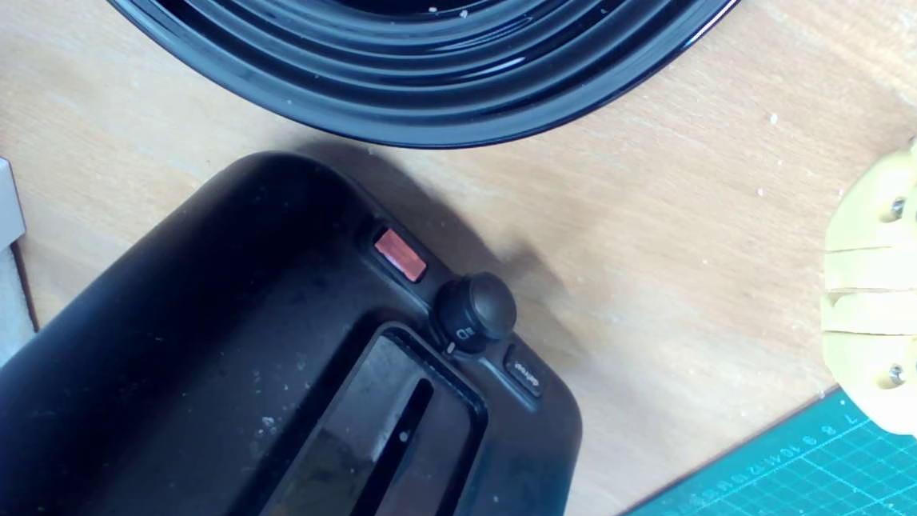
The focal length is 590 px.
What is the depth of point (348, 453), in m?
0.23
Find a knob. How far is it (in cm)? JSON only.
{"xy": [472, 310], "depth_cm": 27.9}
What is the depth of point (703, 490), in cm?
42.2
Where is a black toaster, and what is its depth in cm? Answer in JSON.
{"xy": [239, 383], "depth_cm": 21.4}
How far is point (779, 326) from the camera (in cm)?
31.3
